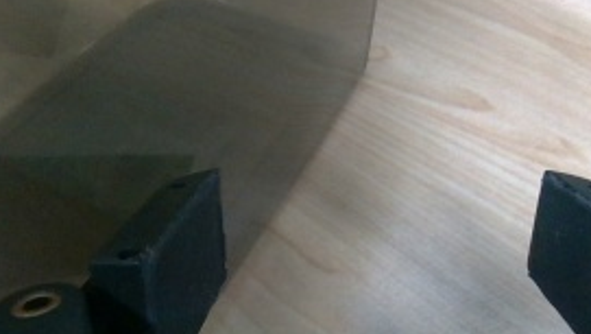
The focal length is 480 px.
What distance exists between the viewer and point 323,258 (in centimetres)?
15.2

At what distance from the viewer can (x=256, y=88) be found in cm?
13.0

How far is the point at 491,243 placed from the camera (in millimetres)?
149

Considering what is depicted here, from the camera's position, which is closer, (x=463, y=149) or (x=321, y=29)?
(x=321, y=29)

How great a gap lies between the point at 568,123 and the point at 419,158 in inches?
2.41

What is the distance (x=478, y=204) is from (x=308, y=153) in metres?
0.063

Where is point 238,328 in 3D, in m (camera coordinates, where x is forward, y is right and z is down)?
(0.140, -0.016, 0.048)

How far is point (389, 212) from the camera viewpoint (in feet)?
0.524

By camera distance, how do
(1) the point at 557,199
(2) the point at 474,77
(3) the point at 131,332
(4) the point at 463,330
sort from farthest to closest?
(2) the point at 474,77 → (4) the point at 463,330 → (1) the point at 557,199 → (3) the point at 131,332

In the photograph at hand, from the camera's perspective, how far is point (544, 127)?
0.577 ft

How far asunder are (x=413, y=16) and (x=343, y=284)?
0.140 metres

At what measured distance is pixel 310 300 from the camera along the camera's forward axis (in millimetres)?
144

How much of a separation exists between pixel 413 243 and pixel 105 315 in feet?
0.347

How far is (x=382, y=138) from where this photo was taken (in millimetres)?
180

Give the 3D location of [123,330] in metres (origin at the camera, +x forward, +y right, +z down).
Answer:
(0.069, -0.025, 0.024)

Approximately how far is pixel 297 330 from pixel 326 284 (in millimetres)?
17

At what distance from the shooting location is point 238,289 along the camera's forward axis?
0.486 ft

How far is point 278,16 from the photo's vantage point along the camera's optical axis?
0.415 ft

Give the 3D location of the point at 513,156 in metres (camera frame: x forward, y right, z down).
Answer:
(0.169, 0.080, -0.004)

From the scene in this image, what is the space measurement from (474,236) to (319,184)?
5.6 cm

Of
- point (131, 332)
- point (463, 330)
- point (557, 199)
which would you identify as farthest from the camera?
point (463, 330)

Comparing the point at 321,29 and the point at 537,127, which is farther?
the point at 537,127

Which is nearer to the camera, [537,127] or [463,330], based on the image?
[463,330]
